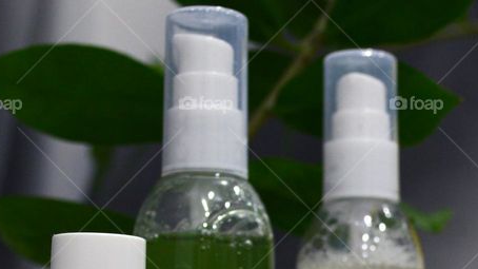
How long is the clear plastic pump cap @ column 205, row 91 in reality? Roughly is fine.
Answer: about 4 centimetres
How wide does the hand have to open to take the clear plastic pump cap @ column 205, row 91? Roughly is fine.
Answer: about 2 centimetres
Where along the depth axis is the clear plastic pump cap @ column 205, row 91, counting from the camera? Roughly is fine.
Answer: about 40 centimetres
